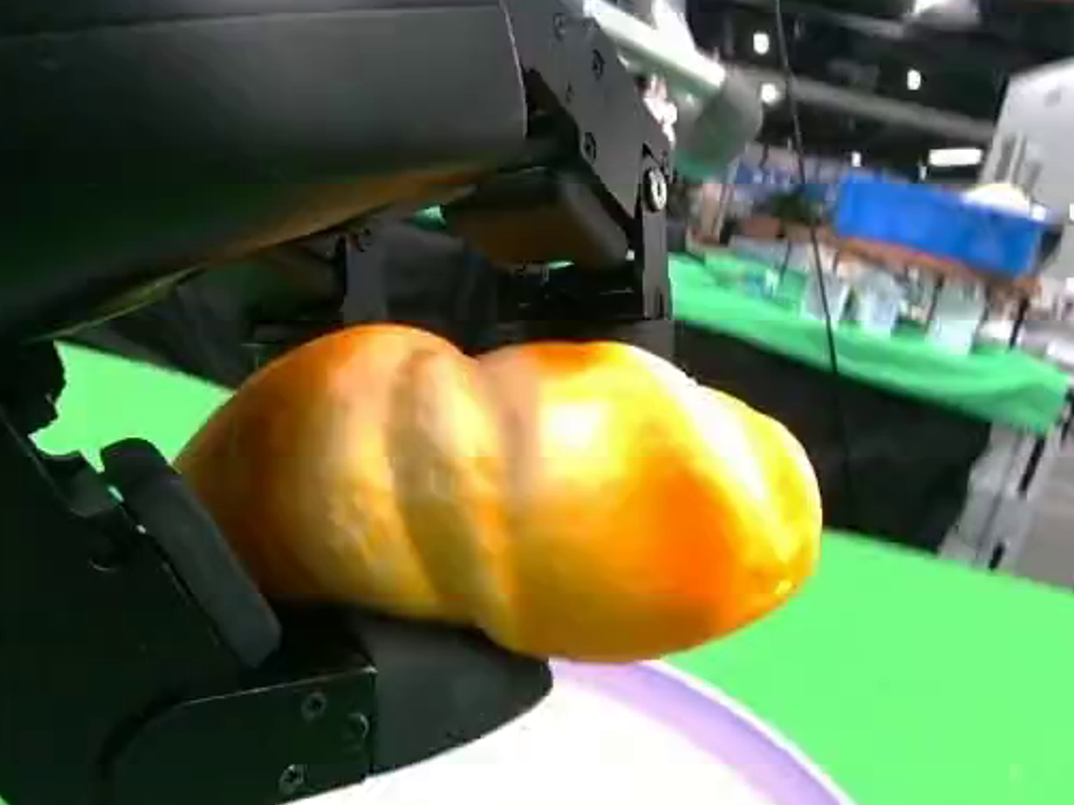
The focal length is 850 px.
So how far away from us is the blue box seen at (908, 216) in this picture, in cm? 97.6cm
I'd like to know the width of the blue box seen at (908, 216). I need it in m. 0.069m
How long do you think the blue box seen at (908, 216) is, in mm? 234mm
